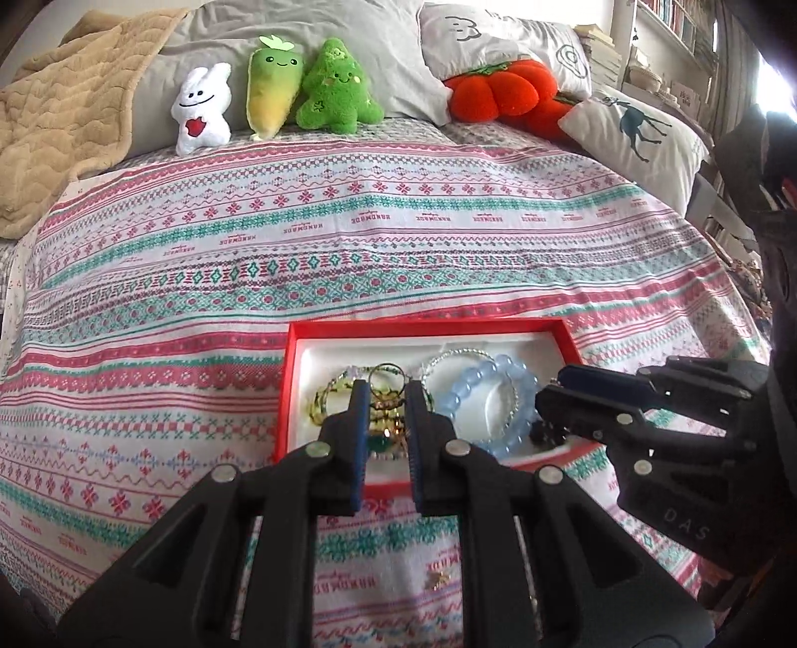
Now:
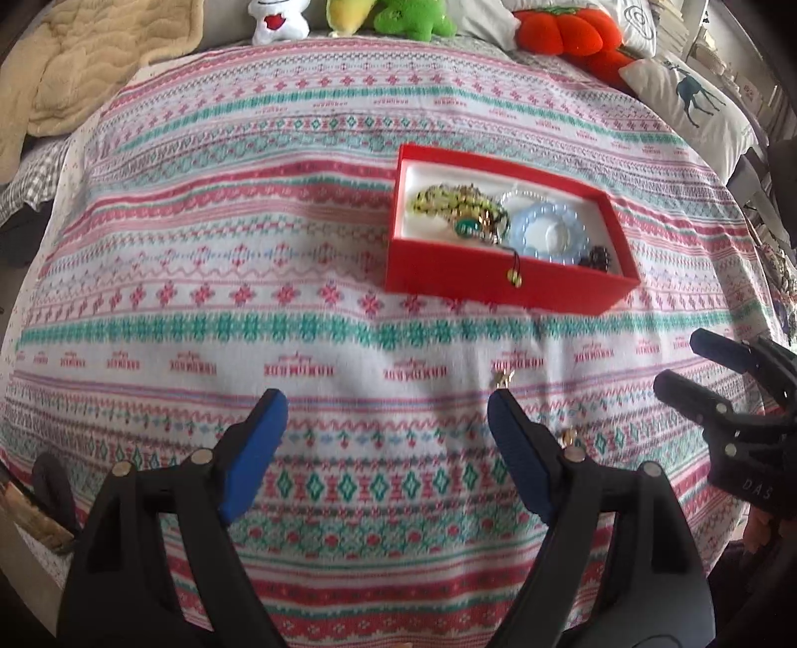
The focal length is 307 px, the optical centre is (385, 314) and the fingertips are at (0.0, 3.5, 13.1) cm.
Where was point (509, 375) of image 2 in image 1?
[449, 572]
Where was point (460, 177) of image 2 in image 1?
[372, 350]
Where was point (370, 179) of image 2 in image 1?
[274, 351]
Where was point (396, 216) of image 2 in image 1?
[288, 429]
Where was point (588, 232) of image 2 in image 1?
[540, 381]
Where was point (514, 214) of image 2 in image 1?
[441, 393]
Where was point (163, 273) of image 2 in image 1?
[82, 472]
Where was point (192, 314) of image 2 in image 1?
[113, 523]
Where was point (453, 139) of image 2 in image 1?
[370, 276]
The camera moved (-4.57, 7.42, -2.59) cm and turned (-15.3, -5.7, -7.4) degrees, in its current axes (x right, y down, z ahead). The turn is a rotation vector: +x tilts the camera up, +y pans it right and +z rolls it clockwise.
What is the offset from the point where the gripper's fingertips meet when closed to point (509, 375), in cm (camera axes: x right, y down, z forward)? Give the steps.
Match in image 1: (449, 572)
Lens distortion: too large to triangulate
Depth ≈ 18.3 cm
Right of the camera ≈ 8.0 cm
Down from the camera ≈ 3.9 cm
From the fingertips = (right, down, depth) − fingertips = (8.0, 3.9, 18.3) − (0.0, 3.5, 13.1) = (8.0, 0.4, 5.2) cm
Between the fingers? no
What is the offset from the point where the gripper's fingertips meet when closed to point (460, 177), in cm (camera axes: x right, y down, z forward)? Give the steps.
Match in image 1: (372, 350)
Lens distortion: too large to triangulate
Depth ≈ 20.4 cm
Right of the camera ≈ 5.5 cm
Down from the camera ≈ -10.0 cm
From the fingertips = (right, down, depth) − fingertips = (5.5, -10.0, 20.4) − (0.0, 3.5, 13.1) = (5.5, -13.5, 7.3) cm
Between the fingers? no
